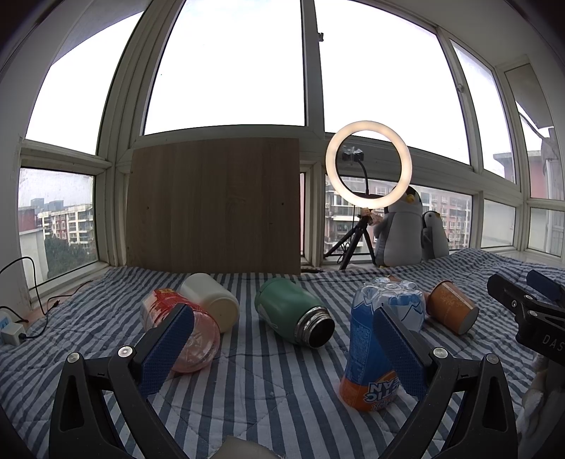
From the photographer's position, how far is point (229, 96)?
23.65 inches

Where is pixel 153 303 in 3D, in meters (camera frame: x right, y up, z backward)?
(-0.159, -0.077, -0.223)

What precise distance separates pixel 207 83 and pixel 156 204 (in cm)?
45.7

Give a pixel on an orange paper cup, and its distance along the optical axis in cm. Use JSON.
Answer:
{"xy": [451, 311], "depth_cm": 24.9}

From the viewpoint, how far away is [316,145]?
628 millimetres

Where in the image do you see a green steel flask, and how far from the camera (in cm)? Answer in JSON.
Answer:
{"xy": [290, 311], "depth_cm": 27.1}

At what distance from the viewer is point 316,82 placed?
605 millimetres

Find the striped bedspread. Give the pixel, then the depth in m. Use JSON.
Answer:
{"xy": [268, 395], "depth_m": 0.182}

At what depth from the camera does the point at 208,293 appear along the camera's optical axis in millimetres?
286

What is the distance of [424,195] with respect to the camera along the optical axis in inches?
29.84

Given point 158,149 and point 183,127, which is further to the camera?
point 183,127

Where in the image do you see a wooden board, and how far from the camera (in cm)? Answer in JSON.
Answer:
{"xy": [211, 204], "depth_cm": 57.9}

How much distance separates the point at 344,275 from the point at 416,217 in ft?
1.121

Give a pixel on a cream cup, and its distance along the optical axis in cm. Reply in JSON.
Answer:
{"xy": [215, 300], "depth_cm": 28.3}

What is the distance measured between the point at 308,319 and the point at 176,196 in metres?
0.514

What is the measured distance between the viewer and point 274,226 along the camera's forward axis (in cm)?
59.8

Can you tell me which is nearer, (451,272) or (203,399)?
(203,399)

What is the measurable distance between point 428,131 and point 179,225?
3.429 ft

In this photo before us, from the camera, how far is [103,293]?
360mm

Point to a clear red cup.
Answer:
(198, 339)

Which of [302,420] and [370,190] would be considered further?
[370,190]

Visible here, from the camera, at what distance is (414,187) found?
29.35 inches

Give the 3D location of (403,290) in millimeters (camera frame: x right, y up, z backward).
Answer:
(95, -39, -151)
